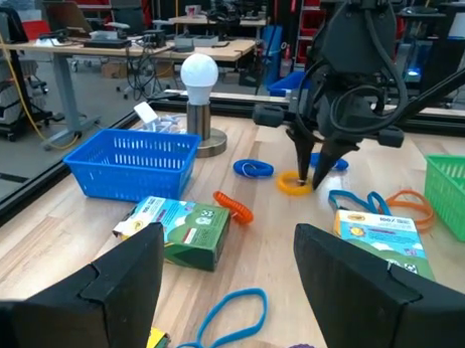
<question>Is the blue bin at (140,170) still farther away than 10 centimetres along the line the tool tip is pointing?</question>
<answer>yep</answer>
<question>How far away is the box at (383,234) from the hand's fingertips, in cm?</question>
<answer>The straight-line distance between the gripper tips and the box at (383,234) is 26.3 centimetres.</answer>
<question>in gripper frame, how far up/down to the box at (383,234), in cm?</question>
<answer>The gripper's vertical error to the box at (383,234), expressed in its own frame, is 9.7 centimetres down.</answer>
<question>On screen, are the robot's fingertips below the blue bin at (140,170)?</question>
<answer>Yep.</answer>
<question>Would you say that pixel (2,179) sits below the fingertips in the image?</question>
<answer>Nope.</answer>
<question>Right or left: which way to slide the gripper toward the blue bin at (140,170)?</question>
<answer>The blue bin at (140,170) lies to the gripper's left.</answer>
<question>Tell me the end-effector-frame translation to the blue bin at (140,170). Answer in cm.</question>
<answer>Using the gripper's own axes, the move from the fingertips to the blue bin at (140,170) is 8.2 centimetres to the left, 5.8 centimetres down and 26.1 centimetres forward.</answer>
